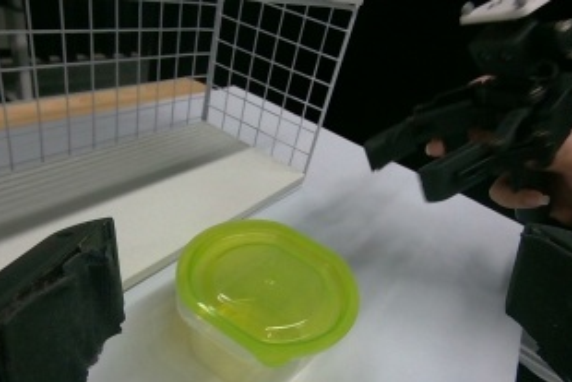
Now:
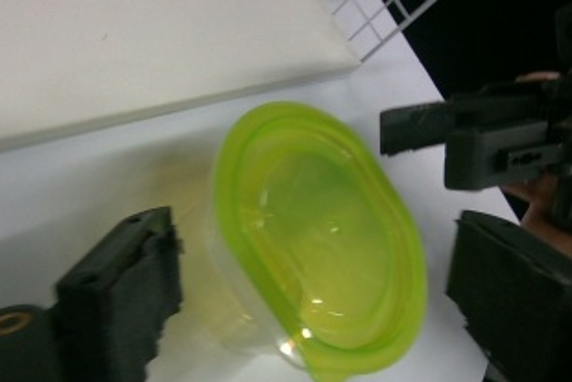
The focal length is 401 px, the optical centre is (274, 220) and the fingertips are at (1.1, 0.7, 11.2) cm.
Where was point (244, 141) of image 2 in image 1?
[189, 260]
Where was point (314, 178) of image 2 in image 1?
[253, 259]
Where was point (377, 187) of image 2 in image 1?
[301, 243]
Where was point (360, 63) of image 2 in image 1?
[304, 174]
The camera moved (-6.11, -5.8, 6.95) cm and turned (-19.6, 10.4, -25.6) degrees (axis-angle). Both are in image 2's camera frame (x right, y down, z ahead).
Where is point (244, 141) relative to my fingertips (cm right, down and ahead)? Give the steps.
Same point in image 1: (189, 260)
Lens distortion: small
Without the rotation = (189, 260) rotated by (19.6, -10.4, 25.6) degrees = (128, 60)
Disparity in x = 128 − 244 = -116 px
Pixels from centre = 128 − 274 = -146 px
Depth = (focal length × move right − pixels from centre × move ahead) / disparity = (401 × (-6.11) − (-146) × 6.95) / (-116) = (-2450.11 − (-1014.7)) / (-116) = -1435.41 / (-116) = 12.4 cm
Right of the camera = (x − centre x) × depth / focal length = (244 − 274) × 12.4 / 401 = -0.9 cm
Down from the camera = (y − centre y) × depth / focal length = (141 − 220) × 12.4 / 401 = -2.4 cm
From the fingertips = (right, down, depth) − fingertips = (-0.9, -2.4, 12.4) − (1.1, 0.7, 11.2) = (-2.0, -3.1, 1.2) cm
Between the fingers? no
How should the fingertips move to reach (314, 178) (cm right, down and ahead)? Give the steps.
Same point in image 1: (253, 259)
Lens distortion: small
Without the rotation = (253, 259) rotated by (19.6, -10.4, 25.6) degrees = (194, 92)
Disparity in x = 194 − 314 = -120 px
Pixels from centre = 194 − 274 = -80 px
Depth = (focal length × move right − pixels from centre × move ahead) / disparity = (401 × (-6.11) − (-80) × 6.95) / (-120) = (-2450.11 − (-556)) / (-120) = -1894.11 / (-120) = 15.8 cm
Right of the camera = (x − centre x) × depth / focal length = (314 − 274) × 15.8 / 401 = 1.6 cm
Down from the camera = (y − centre y) × depth / focal length = (178 − 220) × 15.8 / 401 = -1.7 cm
From the fingertips = (right, down, depth) − fingertips = (1.6, -1.7, 15.8) − (1.1, 0.7, 11.2) = (0.5, -2.4, 4.6) cm
Between the fingers? no
